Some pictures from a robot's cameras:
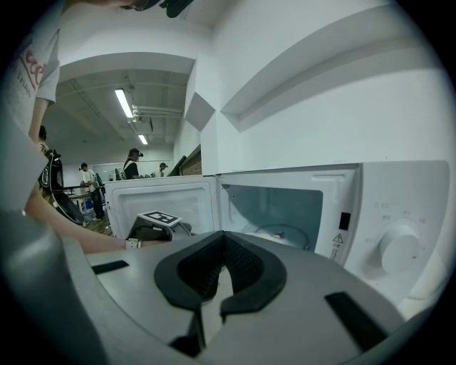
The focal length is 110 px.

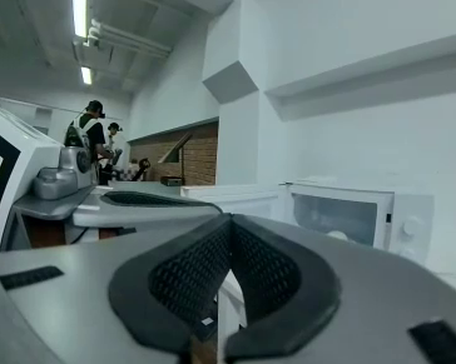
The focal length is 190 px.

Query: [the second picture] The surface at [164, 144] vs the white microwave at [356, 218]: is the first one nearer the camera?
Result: No.
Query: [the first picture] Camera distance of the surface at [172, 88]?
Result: ~197.6cm.
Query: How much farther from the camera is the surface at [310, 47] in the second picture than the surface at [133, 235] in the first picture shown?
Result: 54.9cm.
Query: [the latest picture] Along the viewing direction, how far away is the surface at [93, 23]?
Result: ~177.7cm.
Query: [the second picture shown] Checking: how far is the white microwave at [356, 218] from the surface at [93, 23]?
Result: ~358.3cm.
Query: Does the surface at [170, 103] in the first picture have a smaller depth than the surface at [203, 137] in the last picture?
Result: No.
